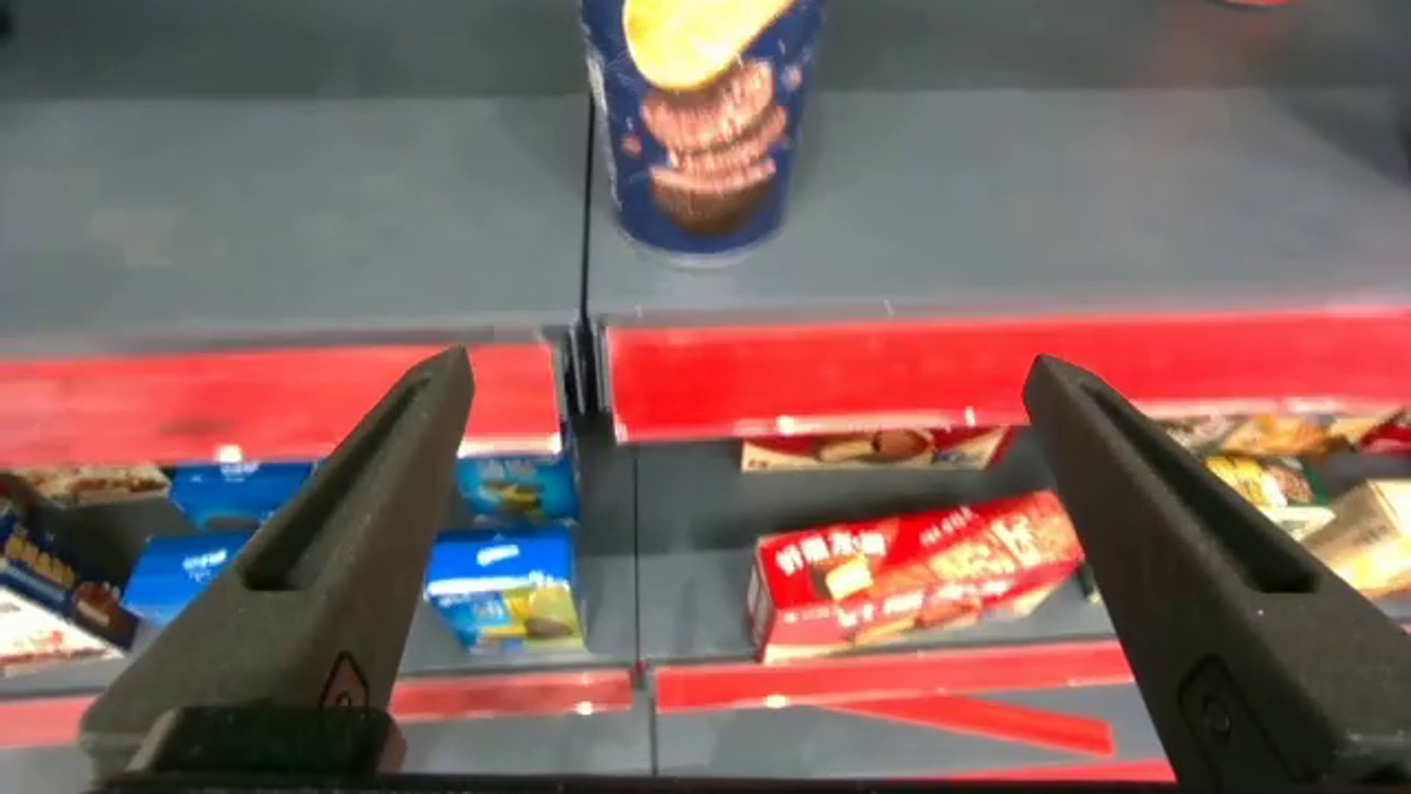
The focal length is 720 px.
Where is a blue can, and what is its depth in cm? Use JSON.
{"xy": [697, 65], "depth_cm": 22.8}
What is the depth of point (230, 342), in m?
0.254
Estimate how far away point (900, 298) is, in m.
0.268
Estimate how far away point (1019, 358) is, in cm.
26.8
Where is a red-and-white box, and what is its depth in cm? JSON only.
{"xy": [860, 583], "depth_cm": 50.8}
